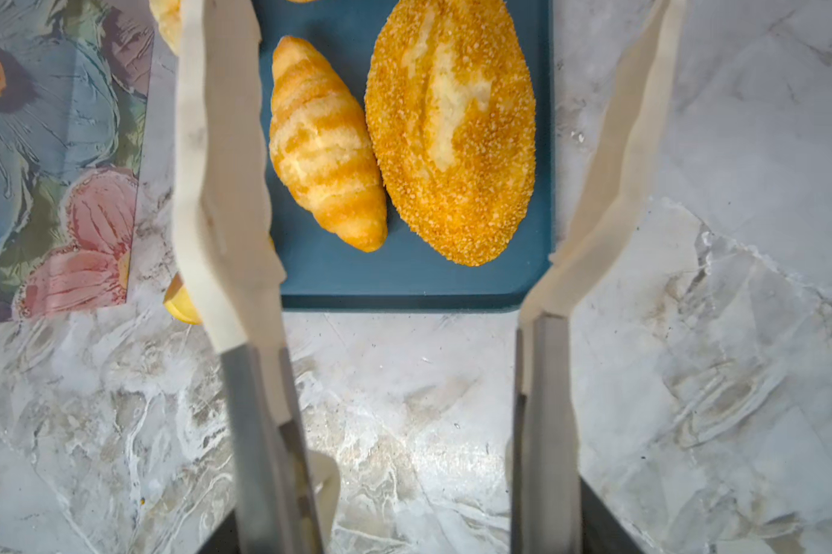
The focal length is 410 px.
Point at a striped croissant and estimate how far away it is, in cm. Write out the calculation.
Pixel: (326, 147)
Edges: (291, 37), (347, 243)
Size in the image = √((347 - 291)² + (243 - 37)²) = 213 px
True size ≈ 13.0 cm
Depth = focal length × true size / size in the image = 410 × 13.0 / 213 = 25.0 cm
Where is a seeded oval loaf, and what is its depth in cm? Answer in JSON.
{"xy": [450, 114], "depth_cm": 21.6}
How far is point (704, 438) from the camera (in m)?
0.247
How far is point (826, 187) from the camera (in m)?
0.236
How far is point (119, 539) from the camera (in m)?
0.331
